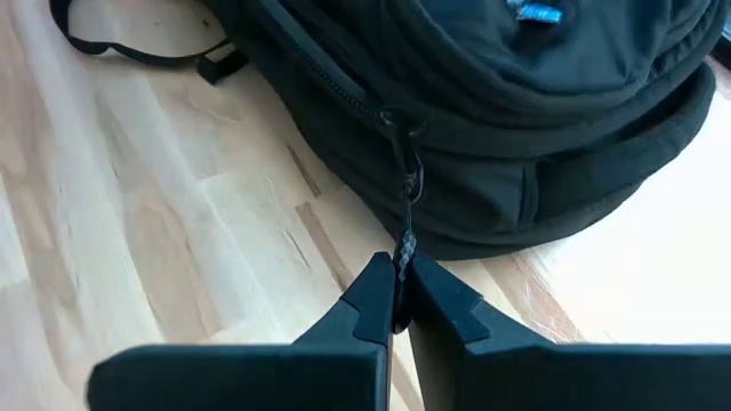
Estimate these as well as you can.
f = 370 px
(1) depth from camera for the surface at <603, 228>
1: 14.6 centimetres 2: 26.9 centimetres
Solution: 2
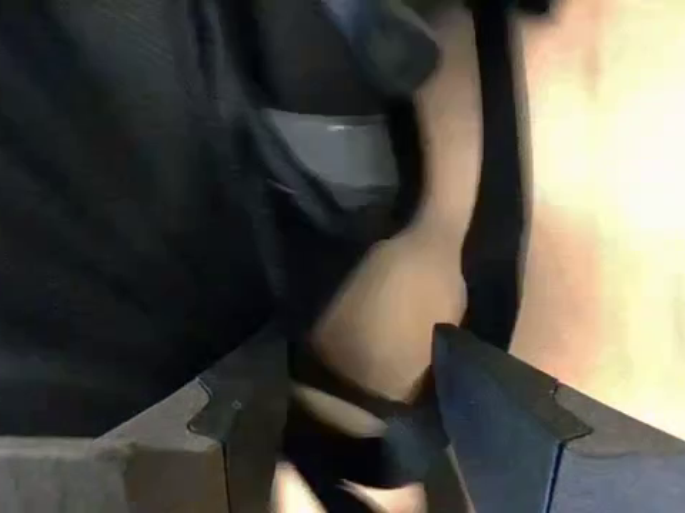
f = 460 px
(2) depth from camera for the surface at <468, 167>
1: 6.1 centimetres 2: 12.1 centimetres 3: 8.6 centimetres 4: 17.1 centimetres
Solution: 2
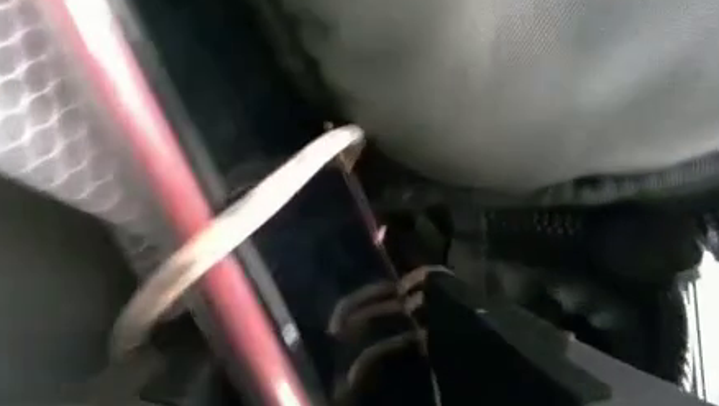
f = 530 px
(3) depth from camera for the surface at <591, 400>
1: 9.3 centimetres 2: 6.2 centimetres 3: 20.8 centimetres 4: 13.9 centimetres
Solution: 2
